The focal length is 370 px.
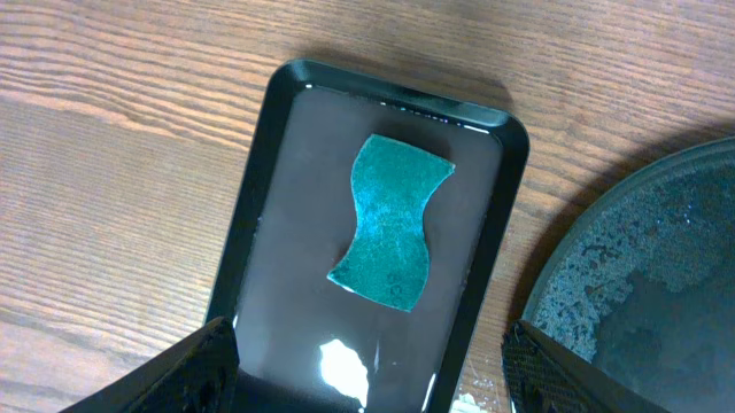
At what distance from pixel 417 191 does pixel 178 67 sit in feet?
0.741

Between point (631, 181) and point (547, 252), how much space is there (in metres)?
0.081

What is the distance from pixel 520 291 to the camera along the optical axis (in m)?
0.292

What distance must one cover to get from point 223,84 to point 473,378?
1.031 feet

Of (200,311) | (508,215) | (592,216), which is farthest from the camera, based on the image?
(200,311)

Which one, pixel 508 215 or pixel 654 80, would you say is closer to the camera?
pixel 508 215

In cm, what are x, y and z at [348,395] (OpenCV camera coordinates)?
(-1.7, 15.2, 30.1)

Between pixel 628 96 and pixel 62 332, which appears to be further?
pixel 62 332

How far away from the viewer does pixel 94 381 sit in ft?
1.054

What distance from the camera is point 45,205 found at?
0.322 meters

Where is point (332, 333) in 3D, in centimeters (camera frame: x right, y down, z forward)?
(-3.0, 10.2, 30.1)

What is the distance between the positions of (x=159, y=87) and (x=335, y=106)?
0.501ft

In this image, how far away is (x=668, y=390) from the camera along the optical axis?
281 millimetres

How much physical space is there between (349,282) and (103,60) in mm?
283

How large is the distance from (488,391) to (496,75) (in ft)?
0.823

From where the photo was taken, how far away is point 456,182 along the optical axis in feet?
0.958

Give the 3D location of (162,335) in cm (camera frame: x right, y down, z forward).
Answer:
(-17.7, 11.0, 31.6)

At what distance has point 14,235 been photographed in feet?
1.064

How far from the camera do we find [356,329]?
0.984ft

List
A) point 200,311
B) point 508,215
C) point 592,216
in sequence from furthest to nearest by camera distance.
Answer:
point 200,311, point 592,216, point 508,215

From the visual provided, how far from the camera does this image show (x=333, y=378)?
0.989 ft

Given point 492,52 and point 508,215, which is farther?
point 492,52

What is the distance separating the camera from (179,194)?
0.312 m
